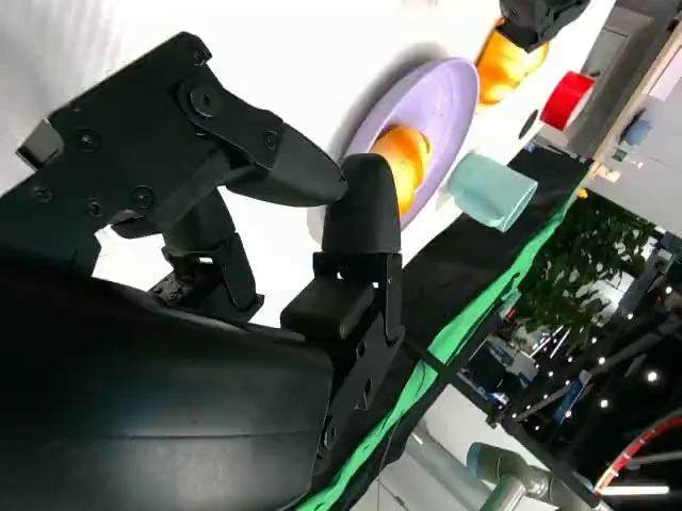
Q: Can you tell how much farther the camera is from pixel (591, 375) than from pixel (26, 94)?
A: 4.652 metres.
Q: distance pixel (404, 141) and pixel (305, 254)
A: 0.129 metres.
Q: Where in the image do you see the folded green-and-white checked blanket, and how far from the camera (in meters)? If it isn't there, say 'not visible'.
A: not visible
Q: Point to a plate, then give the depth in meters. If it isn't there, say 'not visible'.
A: (442, 97), 0.372 metres
